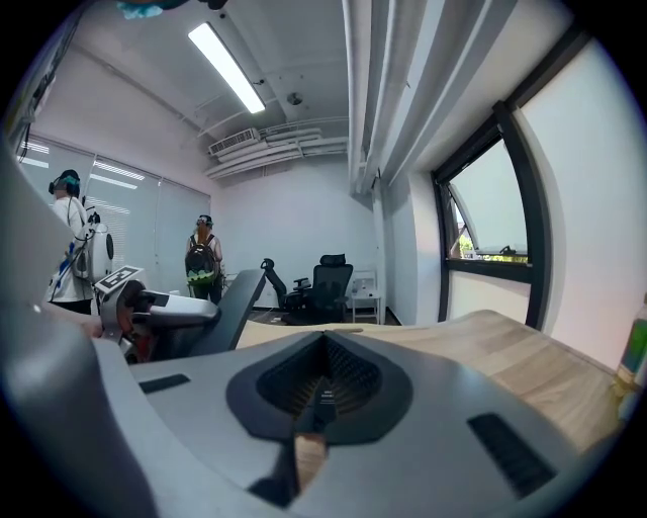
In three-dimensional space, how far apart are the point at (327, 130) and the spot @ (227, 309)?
About 2.85 m apart.

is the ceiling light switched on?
yes, it's on

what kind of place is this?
it's an office-like room with white walls and a wooden table by the window.

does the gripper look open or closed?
it looks closed

